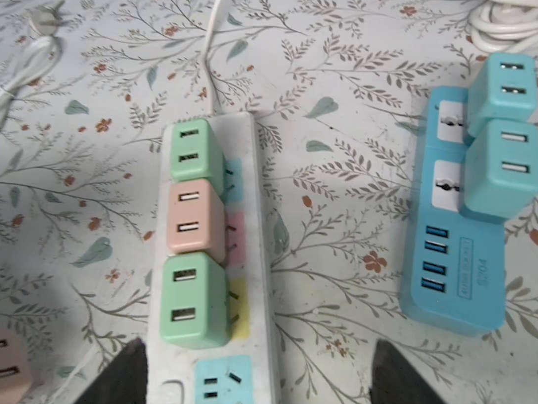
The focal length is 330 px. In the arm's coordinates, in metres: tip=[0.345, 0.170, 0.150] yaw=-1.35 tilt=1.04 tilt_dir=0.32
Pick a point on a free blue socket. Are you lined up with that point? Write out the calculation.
Free blue socket: pixel (453, 271)
Where the gripper would land if it went straight down: (292, 377)
Gap right in the image ≈ 0.100 m
Gap up in the image ≈ 0.047 m
Image right, in the arm's axes = (cos(yaw), sin(yaw)) = (cos(-1.35), sin(-1.35)) = (0.219, -0.976)
Image up, in the arm's axes = (-sin(yaw), cos(yaw)) = (0.976, 0.219)
Move = gap right × image right + gap up × image up = 0.100 × (0.219, -0.976) + 0.047 × (0.976, 0.219) = (0.068, -0.087) m
Goal = tip + move = (0.345, 0.170) + (0.068, -0.087) = (0.413, 0.083) m
Length of the move = √(0.068² + (-0.087)²) = 0.110 m
Lined up (within 0.02 m)? 0.110 ≥ 0.02, so no
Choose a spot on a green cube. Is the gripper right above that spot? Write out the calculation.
Green cube: pixel (195, 327)
Where the gripper would land if it went straight down: (292, 377)
Gap right in the image ≈ -0.040 m
Gap up in the image ≈ 0.017 m
Image right, in the arm's axes = (cos(yaw), sin(yaw)) = (cos(-1.35), sin(-1.35)) = (0.219, -0.976)
Image up, in the arm's axes = (-sin(yaw), cos(yaw)) = (0.976, 0.219)
Move = gap right × image right + gap up × image up = -0.040 × (0.219, -0.976) + 0.017 × (0.976, 0.219) = (0.008, 0.043) m
Goal = tip + move = (0.345, 0.170) + (0.008, 0.043) = (0.353, 0.213) m
Length of the move = √(0.008² + 0.043²) = 0.044 m
Lined up (within 0.02 m)? 0.044 ≥ 0.02, so no
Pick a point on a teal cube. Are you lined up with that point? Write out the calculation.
Teal cube: pixel (503, 180)
Where the gripper would land if it went straight down: (292, 377)
Gap right in the image ≈ 0.118 m
Gap up in the image ≈ 0.076 m
Image right, in the arm's axes = (cos(yaw), sin(yaw)) = (cos(-1.35), sin(-1.35)) = (0.219, -0.976)
Image up, in the arm's axes = (-sin(yaw), cos(yaw)) = (0.976, 0.219)
Move = gap right × image right + gap up × image up = 0.118 × (0.219, -0.976) + 0.076 × (0.976, 0.219) = (0.100, -0.099) m
Goal = tip + move = (0.345, 0.170) + (0.100, -0.099) = (0.445, 0.071) m
Length of the move = √(0.100² + (-0.099)²) = 0.141 m
Lined up (within 0.02 m)? 0.141 ≥ 0.02, so no
